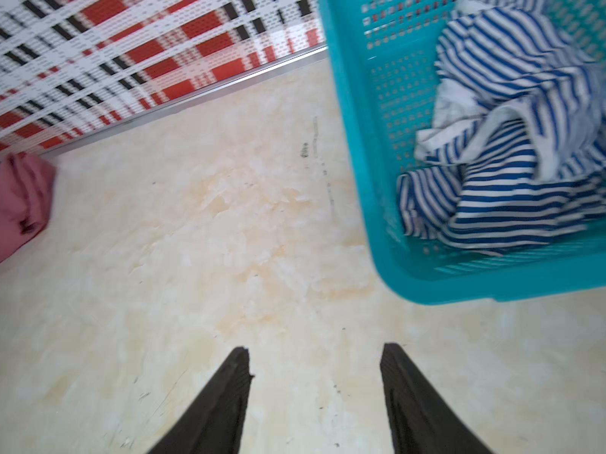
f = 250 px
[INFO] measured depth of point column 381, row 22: 12.4 in
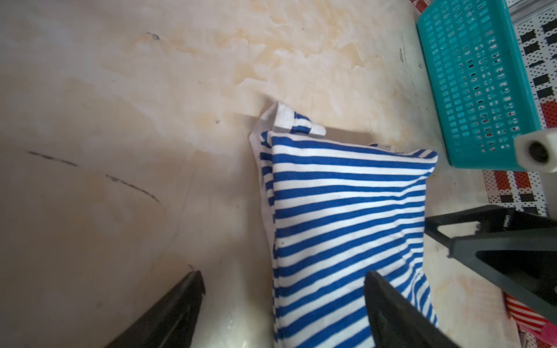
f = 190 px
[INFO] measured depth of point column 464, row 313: 11.4 in
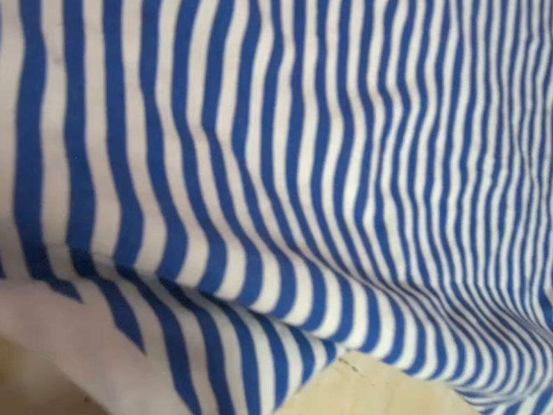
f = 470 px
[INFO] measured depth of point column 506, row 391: 7.9 in
